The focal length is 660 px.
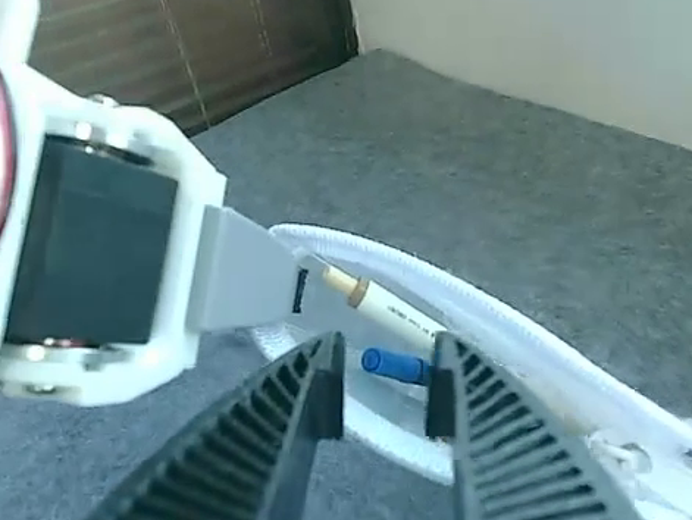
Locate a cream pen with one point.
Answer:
(348, 288)

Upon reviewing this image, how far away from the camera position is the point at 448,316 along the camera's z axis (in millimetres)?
187

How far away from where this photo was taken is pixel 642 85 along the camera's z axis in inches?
18.75

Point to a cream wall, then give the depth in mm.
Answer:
[611,5], 464 mm

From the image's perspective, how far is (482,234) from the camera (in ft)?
1.473

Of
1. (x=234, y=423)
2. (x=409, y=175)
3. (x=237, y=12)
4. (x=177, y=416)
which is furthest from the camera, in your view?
(x=237, y=12)

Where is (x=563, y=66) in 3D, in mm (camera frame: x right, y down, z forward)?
(178, -159, 527)

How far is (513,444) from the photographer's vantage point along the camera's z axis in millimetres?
90

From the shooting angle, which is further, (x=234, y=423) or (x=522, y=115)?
(x=522, y=115)

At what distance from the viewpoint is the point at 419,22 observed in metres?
0.644

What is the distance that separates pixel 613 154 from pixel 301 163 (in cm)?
25.5

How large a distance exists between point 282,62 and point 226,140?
0.499ft

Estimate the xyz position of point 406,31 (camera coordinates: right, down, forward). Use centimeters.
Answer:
(6.1, -23.4, 66.6)

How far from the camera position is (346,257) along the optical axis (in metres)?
0.193

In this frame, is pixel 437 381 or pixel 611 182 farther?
pixel 611 182

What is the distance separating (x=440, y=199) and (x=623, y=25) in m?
0.184

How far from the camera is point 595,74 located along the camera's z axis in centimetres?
50.4

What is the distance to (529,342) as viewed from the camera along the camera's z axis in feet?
0.533

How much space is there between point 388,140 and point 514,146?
11.2 cm
